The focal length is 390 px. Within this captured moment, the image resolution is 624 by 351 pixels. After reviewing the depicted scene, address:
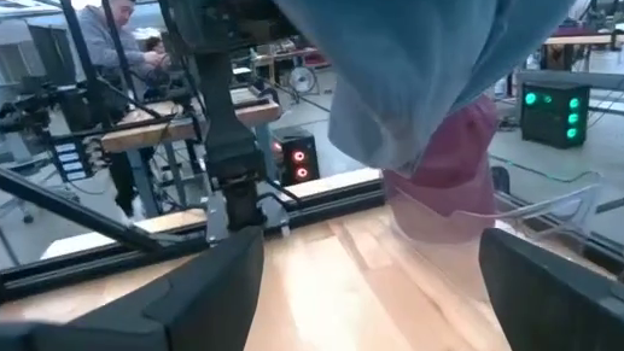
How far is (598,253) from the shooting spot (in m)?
0.417

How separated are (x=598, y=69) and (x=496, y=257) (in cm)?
398.2

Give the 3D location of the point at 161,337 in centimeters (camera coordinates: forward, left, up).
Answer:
(5.6, 2.1, -2.3)

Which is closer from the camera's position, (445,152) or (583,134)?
(445,152)

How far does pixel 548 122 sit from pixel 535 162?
20.38 inches

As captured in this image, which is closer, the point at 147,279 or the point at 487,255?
the point at 487,255

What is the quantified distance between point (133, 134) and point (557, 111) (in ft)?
10.060

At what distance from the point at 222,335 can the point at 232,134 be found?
0.517m

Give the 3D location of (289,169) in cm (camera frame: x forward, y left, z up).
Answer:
(262.3, 14.7, 3.8)

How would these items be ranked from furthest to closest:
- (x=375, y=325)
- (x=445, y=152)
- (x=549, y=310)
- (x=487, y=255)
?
(x=445, y=152), (x=375, y=325), (x=487, y=255), (x=549, y=310)

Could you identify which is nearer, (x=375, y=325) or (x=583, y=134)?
(x=375, y=325)

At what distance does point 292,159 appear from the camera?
2616 mm

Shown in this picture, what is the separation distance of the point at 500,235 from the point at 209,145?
513 mm

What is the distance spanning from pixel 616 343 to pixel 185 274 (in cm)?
7.5

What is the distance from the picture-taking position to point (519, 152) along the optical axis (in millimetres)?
3090

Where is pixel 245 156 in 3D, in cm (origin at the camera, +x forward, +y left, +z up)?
(58.3, 9.6, 2.8)

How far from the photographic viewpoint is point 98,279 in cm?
60.5

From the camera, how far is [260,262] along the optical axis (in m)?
0.104

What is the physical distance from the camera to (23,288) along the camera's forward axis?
0.592 meters

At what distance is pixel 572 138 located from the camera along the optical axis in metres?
3.055

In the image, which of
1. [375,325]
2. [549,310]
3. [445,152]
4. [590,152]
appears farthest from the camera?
[590,152]

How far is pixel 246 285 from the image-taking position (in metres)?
0.091

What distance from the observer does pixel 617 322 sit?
5.8 centimetres
